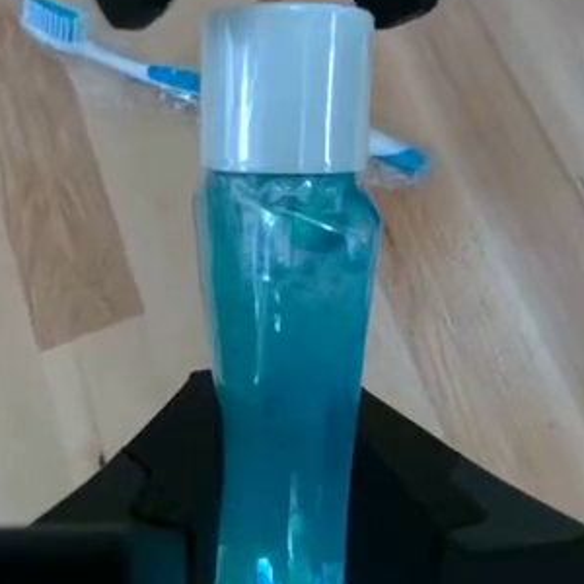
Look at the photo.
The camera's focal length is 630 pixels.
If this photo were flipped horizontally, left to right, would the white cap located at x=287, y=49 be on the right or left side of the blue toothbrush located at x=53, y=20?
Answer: left
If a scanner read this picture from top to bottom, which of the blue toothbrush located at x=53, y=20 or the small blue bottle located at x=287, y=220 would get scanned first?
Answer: the blue toothbrush
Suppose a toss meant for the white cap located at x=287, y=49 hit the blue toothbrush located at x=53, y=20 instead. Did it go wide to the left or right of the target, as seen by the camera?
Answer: left
